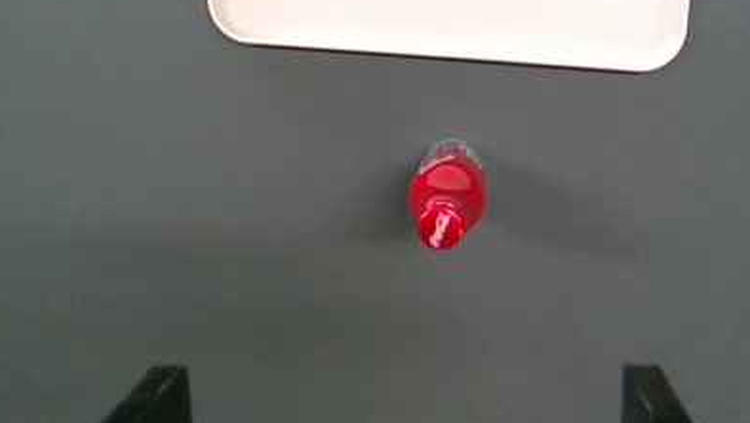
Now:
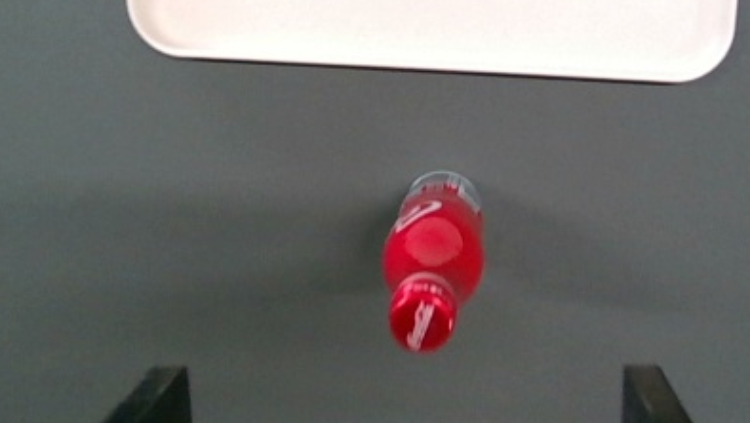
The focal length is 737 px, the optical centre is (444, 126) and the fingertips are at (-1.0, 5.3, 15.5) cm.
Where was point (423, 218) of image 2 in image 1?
[440, 164]
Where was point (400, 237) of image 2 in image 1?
[423, 176]
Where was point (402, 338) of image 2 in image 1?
[425, 238]
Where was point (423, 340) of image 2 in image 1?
[441, 239]
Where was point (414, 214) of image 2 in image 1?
[433, 162]
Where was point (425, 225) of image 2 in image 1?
[442, 168]
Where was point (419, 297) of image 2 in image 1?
[439, 209]
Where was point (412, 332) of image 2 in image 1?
[433, 234]
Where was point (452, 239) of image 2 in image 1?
[463, 178]
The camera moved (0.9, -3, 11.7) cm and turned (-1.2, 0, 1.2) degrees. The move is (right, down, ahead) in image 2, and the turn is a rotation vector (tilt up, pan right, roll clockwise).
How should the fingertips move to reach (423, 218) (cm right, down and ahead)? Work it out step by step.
Match in image 1: (440, 164)
Lens distortion: small
Corrected for the turn = (440, 164) rotated by (1.2, 0, -1.2) degrees = (441, 149)
Parallax in y = 149 - 218 = -69 px
Pixels from centre = 149 - 126 = 23 px
Depth = (focal length * move down - pixels from centre * move ahead) / parallax = (737 * (-3) - 23 * 11.7) / (-69) = (-2211 - 269.1) / (-69) = -2480.1 / (-69) = 35.9 cm
Right of the camera = (x - centre x) * depth / focal length = (423 - 444) * 35.9 / 737 = -1.0 cm
Down from the camera = (y - centre y) * depth / focal length = (218 - 126) * 35.9 / 737 = 4.5 cm
From the fingertips = (right, down, depth) - fingertips = (-1.0, 4.5, 35.9) - (-1.0, 5.3, 15.5) = (0.0, -0.8, 20.4) cm
Would closing now pinch that exact spot? no
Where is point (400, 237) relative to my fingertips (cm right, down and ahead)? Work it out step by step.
Match in image 1: (423, 176)
Lens distortion: small
Corrected for the turn = (423, 176) rotated by (1.2, 0, -1.2) degrees = (424, 161)
Parallax in y = 161 - 237 = -76 px
Pixels from centre = 161 - 126 = 35 px
Depth = (focal length * move down - pixels from centre * move ahead) / parallax = (737 * (-3) - 35 * 11.7) / (-76) = (-2211 - 409.5) / (-76) = -2620.5 / (-76) = 34.5 cm
Right of the camera = (x - centre x) * depth / focal length = (400 - 444) * 34.5 / 737 = -2.1 cm
Down from the camera = (y - centre y) * depth / focal length = (237 - 126) * 34.5 / 737 = 5.2 cm
From the fingertips = (right, down, depth) - fingertips = (-2.1, 5.2, 34.5) - (-1.0, 5.3, 15.5) = (-1.1, -0.1, 19.0) cm
Would closing now pinch that exact spot? no
